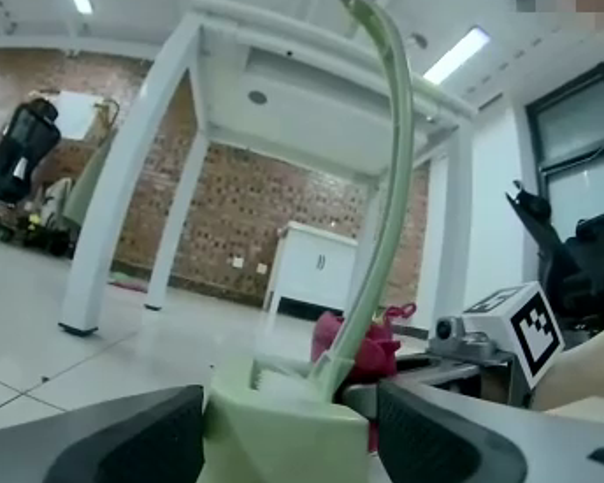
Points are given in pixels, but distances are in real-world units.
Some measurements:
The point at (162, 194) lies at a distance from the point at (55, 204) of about 101.2 centimetres.
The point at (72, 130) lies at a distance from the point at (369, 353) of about 297.9 centimetres.
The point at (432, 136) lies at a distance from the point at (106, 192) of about 85.2 centimetres.
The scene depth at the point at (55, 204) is 165.0 centimetres.
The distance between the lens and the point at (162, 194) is 247.2 centimetres.
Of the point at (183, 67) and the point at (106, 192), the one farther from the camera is the point at (183, 67).
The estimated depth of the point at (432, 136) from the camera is 75.0 centimetres.
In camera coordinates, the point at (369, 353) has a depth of 15.9 centimetres.
